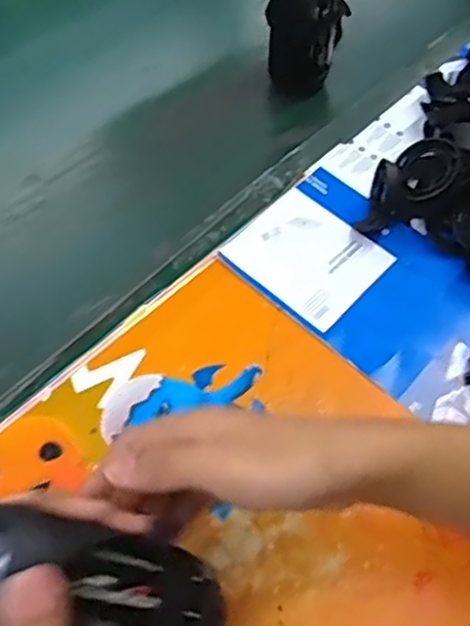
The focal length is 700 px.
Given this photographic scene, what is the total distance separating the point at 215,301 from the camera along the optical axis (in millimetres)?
592

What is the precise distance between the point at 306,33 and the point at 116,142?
0.388 metres

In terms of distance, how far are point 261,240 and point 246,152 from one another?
39.2 centimetres

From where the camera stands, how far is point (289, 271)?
1.967ft

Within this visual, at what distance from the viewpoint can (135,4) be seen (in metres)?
1.152

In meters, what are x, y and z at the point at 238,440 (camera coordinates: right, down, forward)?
(0.003, 0.066, 0.388)

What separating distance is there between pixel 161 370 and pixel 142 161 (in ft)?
1.675

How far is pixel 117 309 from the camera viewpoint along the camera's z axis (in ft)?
1.933

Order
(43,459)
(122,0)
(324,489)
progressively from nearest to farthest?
(324,489) → (43,459) → (122,0)

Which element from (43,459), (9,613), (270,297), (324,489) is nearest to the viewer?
(9,613)

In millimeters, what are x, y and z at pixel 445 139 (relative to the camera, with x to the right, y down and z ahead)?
(191, -158, 614)

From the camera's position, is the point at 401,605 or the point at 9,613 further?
the point at 401,605

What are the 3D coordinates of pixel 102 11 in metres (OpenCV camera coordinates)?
(-0.222, -0.509, 1.153)

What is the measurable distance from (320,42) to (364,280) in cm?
27.0

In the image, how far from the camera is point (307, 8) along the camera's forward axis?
64.8 centimetres

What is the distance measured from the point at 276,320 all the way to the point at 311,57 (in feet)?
0.971

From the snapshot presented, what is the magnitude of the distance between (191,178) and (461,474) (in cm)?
69.9

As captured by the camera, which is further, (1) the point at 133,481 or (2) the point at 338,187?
(2) the point at 338,187

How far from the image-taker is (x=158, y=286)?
23.70 inches

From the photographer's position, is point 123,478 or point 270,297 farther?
point 270,297

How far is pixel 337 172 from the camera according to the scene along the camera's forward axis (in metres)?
0.670

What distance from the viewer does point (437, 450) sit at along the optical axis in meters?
0.397

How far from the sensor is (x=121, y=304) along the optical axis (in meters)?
0.591
